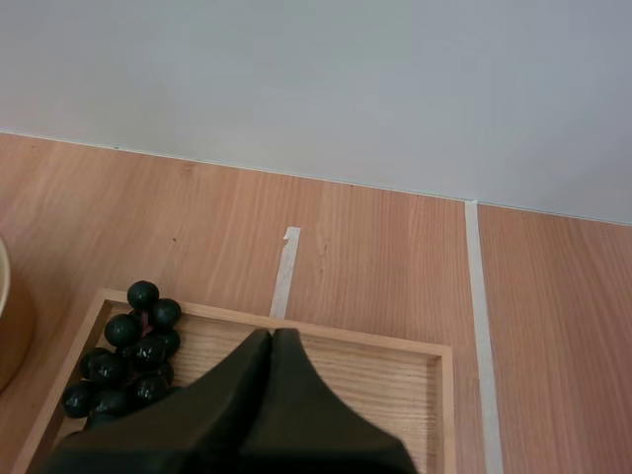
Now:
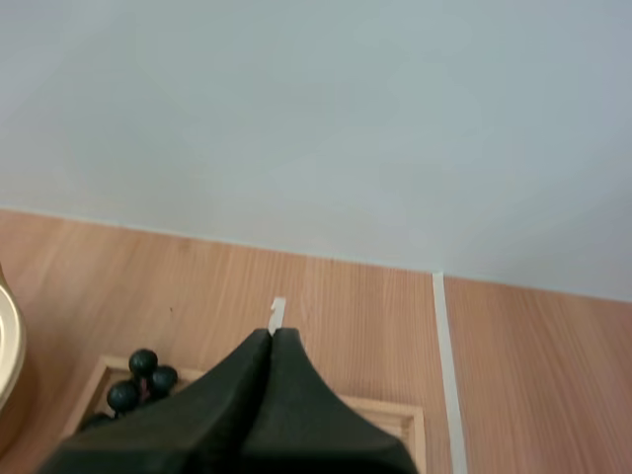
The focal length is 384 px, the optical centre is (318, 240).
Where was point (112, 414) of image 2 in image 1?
[112, 349]
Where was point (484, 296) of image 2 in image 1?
[523, 227]
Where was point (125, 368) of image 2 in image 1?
[125, 302]
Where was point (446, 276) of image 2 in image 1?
[481, 205]
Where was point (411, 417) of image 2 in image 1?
[438, 356]
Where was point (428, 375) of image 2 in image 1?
[457, 312]
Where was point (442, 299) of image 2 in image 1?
[475, 230]
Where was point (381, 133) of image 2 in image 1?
[416, 19]
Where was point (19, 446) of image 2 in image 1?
[22, 379]
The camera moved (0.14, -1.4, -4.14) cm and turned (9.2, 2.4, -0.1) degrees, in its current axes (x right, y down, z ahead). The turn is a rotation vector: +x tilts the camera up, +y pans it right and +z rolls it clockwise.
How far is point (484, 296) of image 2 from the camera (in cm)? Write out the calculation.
Same point in image 1: (523, 227)
Lens distortion: small
Corrected for the turn = (523, 227) rotated by (-9.2, -2.4, 0.1) degrees = (504, 289)
Disparity in x = 504 − 484 = 20 px
Pixels from centre = 504 − 318 = 186 px
Depth = (focal length × move right − pixels from centre × move ahead) / disparity = (384 × 0.14 − 186 × (-4.14)) / 20 = (53.76 − (-770.04)) / 20 = 823.8 / 20 = 41.2 cm
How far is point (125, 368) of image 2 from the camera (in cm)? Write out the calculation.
Same point in image 1: (125, 302)
Lens distortion: small
Corrected for the turn = (125, 302) rotated by (-9.2, -2.4, 0.1) degrees = (96, 369)
Disparity in x = 96 − 125 = -29 px
Pixels from centre = 96 − 318 = -222 px
Depth = (focal length × move right − pixels from centre × move ahead) / disparity = (384 × 0.14 − (-222) × (-4.14)) / (-29) = (53.76 − 919.08) / (-29) = -865.32 / (-29) = 29.8 cm
